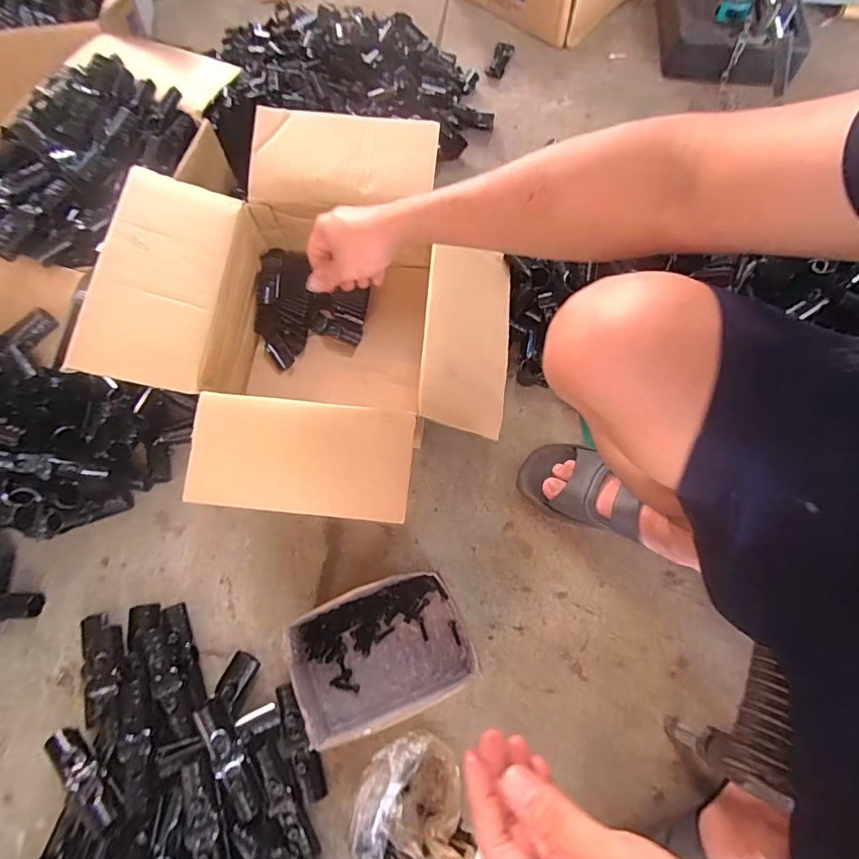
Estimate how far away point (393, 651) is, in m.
0.543
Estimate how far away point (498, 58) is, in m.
0.953
